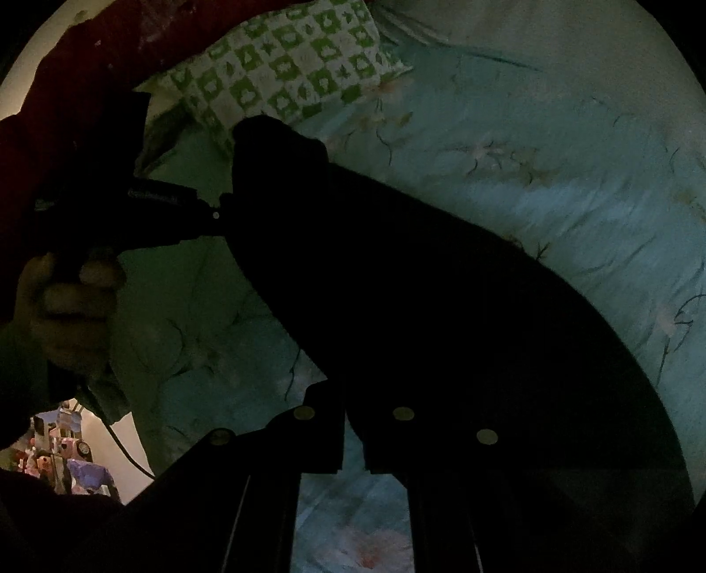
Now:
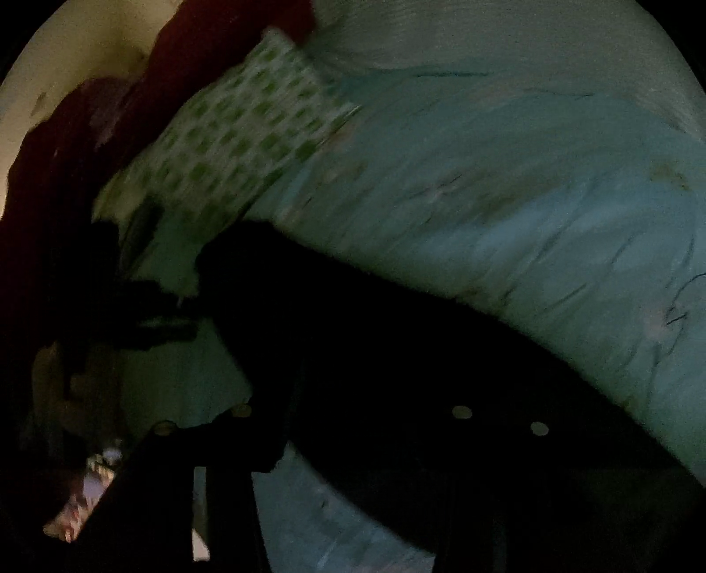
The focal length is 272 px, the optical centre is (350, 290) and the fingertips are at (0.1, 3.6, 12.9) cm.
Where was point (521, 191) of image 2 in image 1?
[562, 169]
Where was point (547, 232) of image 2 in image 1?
[581, 210]
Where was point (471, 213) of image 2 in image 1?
[513, 174]
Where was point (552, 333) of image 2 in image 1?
[581, 295]
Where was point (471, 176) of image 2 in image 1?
[516, 146]
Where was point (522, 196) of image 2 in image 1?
[562, 173]
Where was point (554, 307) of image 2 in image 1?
[585, 273]
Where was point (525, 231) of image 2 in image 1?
[563, 202]
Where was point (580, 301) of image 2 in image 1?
[605, 275]
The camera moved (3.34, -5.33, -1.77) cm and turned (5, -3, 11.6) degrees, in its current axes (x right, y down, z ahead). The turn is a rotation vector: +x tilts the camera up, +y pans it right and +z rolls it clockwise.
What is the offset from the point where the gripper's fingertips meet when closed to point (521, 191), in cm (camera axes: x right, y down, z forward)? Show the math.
Same point in image 1: (562, 169)
Lens distortion: too large to triangulate
Depth ≈ 21.5 cm
Right of the camera ≈ 16.8 cm
Down from the camera ≈ -9.8 cm
From the fingertips = (right, down, depth) - fingertips = (16.8, -9.8, 21.5) - (0.1, 3.6, 12.9) = (16.7, -13.4, 8.6) cm
Between the fingers? no
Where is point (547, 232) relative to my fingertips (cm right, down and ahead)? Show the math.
Same point in image 1: (581, 210)
Lens distortion: too large to triangulate
Depth ≈ 19.2 cm
Right of the camera ≈ 17.6 cm
Down from the camera ≈ -5.2 cm
From the fingertips = (right, down, depth) - fingertips = (17.6, -5.2, 19.2) - (0.1, 3.6, 12.9) = (17.5, -8.8, 6.3) cm
Between the fingers? no
